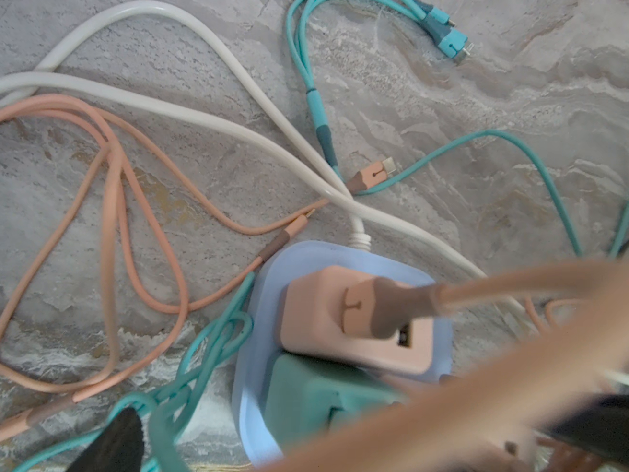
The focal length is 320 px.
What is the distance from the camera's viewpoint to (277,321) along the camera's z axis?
13.3 cm

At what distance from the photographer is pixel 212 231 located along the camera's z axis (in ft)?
0.536

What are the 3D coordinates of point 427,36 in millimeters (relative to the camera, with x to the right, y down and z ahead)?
(75, -128, 238)

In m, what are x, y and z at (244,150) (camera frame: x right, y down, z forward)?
(-0.040, -0.044, 0.177)

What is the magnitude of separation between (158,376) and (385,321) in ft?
0.376

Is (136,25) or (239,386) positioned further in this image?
(136,25)

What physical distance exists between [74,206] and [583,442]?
204 millimetres

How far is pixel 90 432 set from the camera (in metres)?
0.129

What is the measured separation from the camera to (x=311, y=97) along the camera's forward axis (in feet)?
0.605

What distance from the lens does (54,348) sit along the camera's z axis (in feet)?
0.424

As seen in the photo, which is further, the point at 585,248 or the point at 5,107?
the point at 585,248

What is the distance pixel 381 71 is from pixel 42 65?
0.195m

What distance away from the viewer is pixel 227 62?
0.588ft

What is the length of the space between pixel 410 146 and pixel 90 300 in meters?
0.200

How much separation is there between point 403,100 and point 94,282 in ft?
0.683

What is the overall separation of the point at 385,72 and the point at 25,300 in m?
0.235

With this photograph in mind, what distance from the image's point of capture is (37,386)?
124 mm

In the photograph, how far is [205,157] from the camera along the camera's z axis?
0.168 metres

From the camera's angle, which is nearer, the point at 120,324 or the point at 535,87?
the point at 120,324

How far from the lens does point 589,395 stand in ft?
0.365

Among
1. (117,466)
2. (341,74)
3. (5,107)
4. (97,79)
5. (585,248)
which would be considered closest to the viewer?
(117,466)

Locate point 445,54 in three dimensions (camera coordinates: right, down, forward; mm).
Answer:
(87, -117, 240)

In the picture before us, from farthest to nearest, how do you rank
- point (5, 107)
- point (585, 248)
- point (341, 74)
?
point (585, 248)
point (341, 74)
point (5, 107)
